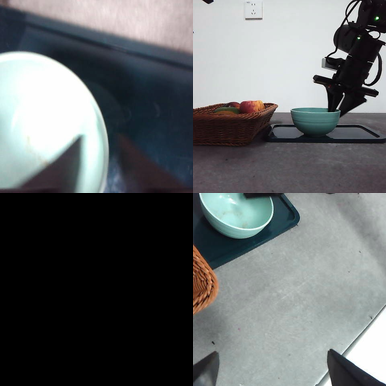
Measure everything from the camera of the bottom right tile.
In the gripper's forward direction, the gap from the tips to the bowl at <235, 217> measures 32cm.
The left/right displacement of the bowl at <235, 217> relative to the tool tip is 7cm left.
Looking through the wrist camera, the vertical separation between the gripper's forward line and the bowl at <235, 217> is 9cm up.
